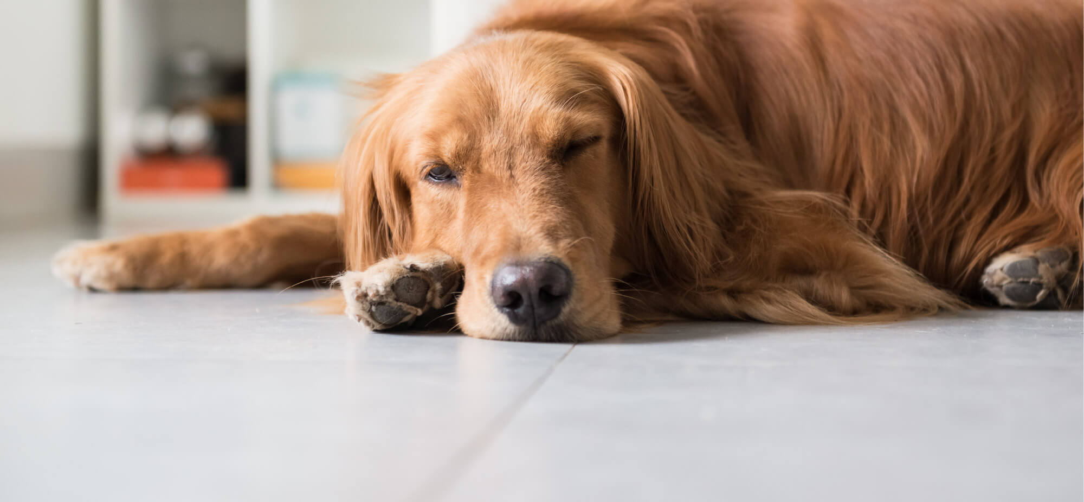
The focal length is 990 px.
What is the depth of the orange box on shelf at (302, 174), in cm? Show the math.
Endpoints: (273, 174), (337, 174)
Physical size ~ 33.4 cm
Size in the image = 337 - 273 = 64 px
Distance = focal length * physical size / size in the image = 990 * 33.4 / 64 = 516.7 cm
